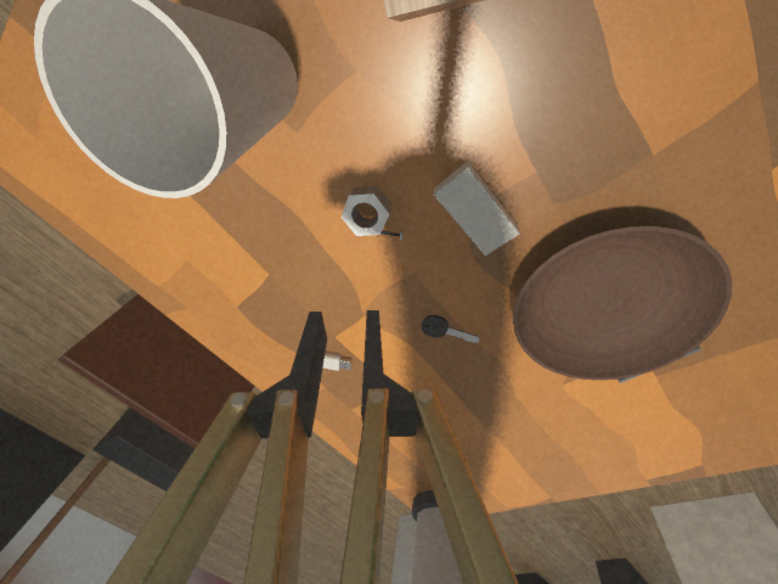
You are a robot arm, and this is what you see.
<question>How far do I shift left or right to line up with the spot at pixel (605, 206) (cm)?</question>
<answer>17.0 to the right</answer>
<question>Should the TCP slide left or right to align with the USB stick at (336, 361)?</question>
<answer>left</answer>
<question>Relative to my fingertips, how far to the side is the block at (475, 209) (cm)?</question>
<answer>7.9 to the right</answer>
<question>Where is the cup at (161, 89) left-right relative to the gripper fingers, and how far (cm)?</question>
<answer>10.7 to the left</answer>
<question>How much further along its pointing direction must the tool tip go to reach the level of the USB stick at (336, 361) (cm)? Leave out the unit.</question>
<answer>12.4</answer>
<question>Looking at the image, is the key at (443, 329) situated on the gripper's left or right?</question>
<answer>right</answer>
